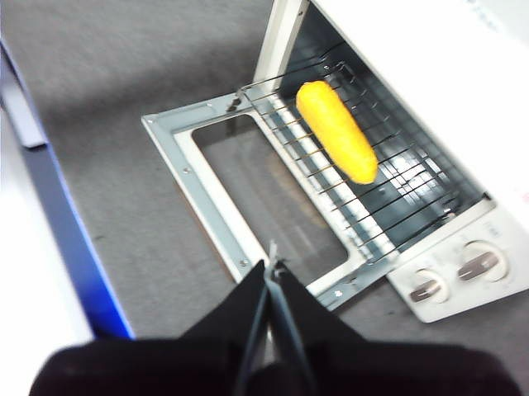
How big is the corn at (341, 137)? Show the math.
Physical size ≈ 13.4 cm
Opposite edges: (305, 83), (371, 181)
Size in the image = √((371 − 305)² + (181 − 83)²) = 118 px
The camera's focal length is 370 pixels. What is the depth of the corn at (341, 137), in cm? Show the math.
Depth = focal length × physical size ÷ size in the image = 370 × 13.4 ÷ 118 = 42.0 cm
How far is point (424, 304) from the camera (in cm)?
39.4
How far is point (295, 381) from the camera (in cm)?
8.2
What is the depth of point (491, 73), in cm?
31.9
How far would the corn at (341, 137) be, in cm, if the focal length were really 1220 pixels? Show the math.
Depth = focal length × physical size ÷ size in the image = 1220 × 13.4 ÷ 118 = 138.5 cm
